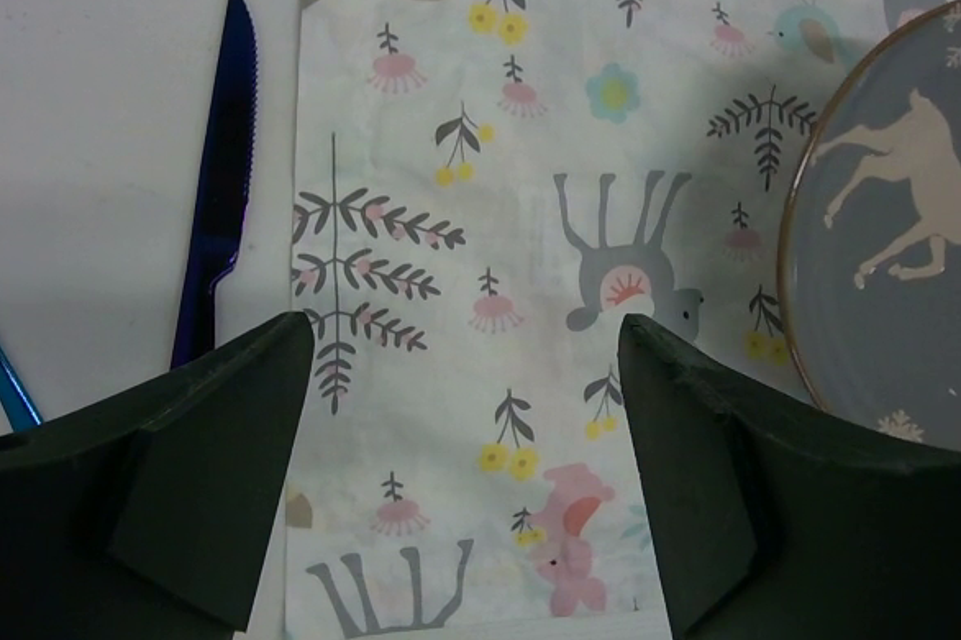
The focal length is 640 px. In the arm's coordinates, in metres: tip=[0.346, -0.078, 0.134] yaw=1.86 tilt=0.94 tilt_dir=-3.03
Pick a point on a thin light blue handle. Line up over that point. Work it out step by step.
Thin light blue handle: pixel (20, 411)
Going straight down, the gripper lands at: (401, 304)
Offset right in the picture ≈ -0.147 m
Offset up in the picture ≈ -0.040 m
Picture right, in the arm's axes = (cos(yaw), sin(yaw)) = (cos(1.86), sin(1.86)) = (-0.285, 0.958)
Picture up, in the arm's axes = (-sin(yaw), cos(yaw)) = (-0.958, -0.285)
Move = offset right × picture right + offset up × picture up = -0.147 × (-0.285, 0.958) + (-0.040) × (-0.958, -0.285) = (0.080, -0.129) m
Target = tip + move = (0.346, -0.078) + (0.080, -0.129) = (0.426, -0.207) m
Length of the move = √(0.080² + (-0.129)²) = 0.152 m
Lined up before moving (within 0.02 m)? 0.152 ≥ 0.02, so no
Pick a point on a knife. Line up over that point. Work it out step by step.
Knife: pixel (225, 173)
Going straight down, the gripper lands at: (401, 304)
Offset right in the picture ≈ -0.071 m
Offset up in the picture ≈ 0.055 m
Picture right, in the arm's axes = (cos(yaw), sin(yaw)) = (cos(1.86), sin(1.86)) = (-0.285, 0.958)
Picture up, in the arm's axes = (-sin(yaw), cos(yaw)) = (-0.958, -0.285)
Move = offset right × picture right + offset up × picture up = -0.071 × (-0.285, 0.958) + 0.055 × (-0.958, -0.285) = (-0.032, -0.084) m
Target = tip + move = (0.346, -0.078) + (-0.032, -0.084) = (0.314, -0.162) m
Length of the move = √((-0.032)² + (-0.084)²) = 0.090 m
Lined up before moving (within 0.02 m)? 0.090 ≥ 0.02, so no
